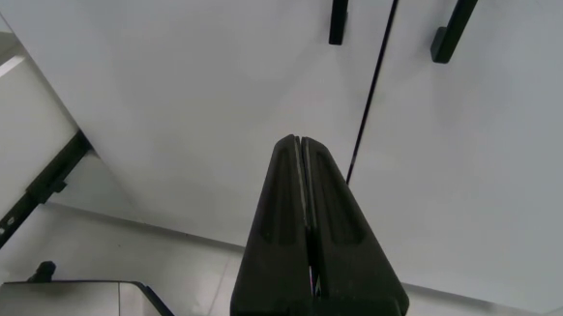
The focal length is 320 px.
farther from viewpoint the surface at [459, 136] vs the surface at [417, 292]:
The surface at [417, 292]
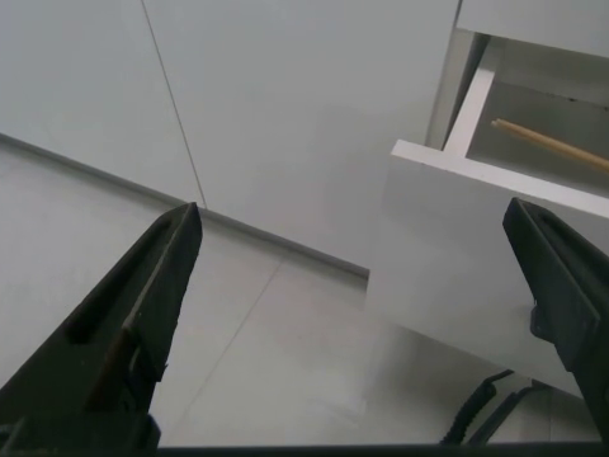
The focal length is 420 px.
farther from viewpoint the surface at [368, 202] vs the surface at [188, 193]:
The surface at [188, 193]
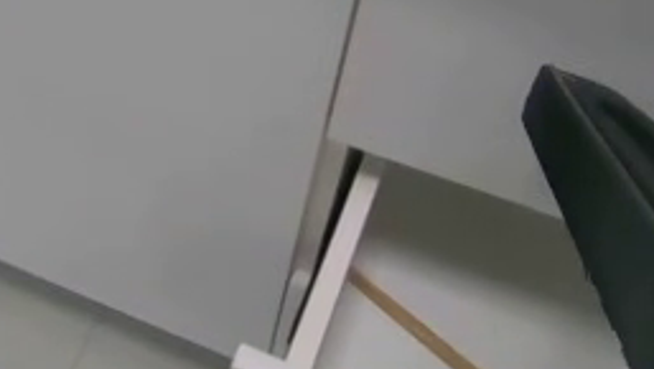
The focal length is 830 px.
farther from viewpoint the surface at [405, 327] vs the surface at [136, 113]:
The surface at [405, 327]
